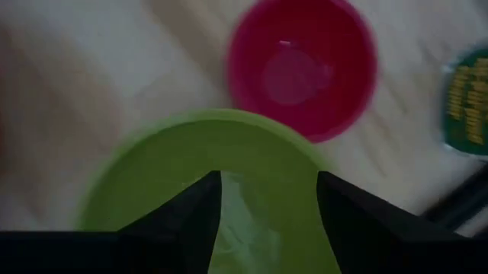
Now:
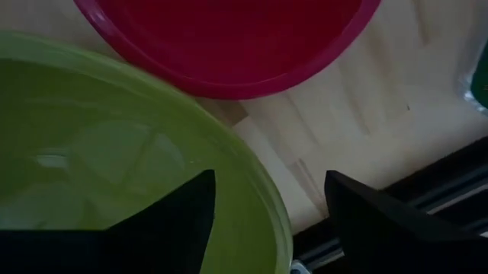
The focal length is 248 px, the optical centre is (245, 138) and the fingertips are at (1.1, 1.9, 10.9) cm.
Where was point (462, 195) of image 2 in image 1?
[470, 219]
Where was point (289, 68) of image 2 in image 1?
[338, 123]
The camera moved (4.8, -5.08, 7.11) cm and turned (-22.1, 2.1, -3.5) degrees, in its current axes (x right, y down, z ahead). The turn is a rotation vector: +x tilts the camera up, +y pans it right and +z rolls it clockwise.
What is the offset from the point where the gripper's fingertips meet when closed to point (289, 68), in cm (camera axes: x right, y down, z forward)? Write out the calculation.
Match in image 1: (338, 123)
Lens distortion: small
With the camera's turn undone = (338, 123) rotated by (22.1, -2.1, 3.5) degrees = (340, 27)
Disparity in x = 340 - 289 = 51 px
Pixels from centre = 340 - 245 = 95 px
Depth = (focal length * move right - pixels from centre * move ahead) / disparity = (248 * 4.8 - 95 * 7.11) / 51 = (1190.4 - 675.45) / 51 = 514.95 / 51 = 10.1 cm
Right of the camera = (x - centre x) * depth / focal length = (289 - 245) * 10.1 / 248 = 1.8 cm
Down from the camera = (y - centre y) * depth / focal length = (68 - 138) * 10.1 / 248 = -2.9 cm
From the fingertips = (right, down, depth) - fingertips = (1.8, -2.9, 10.1) - (1.1, 1.9, 10.9) = (0.7, -4.8, -0.8) cm
Between the fingers? no
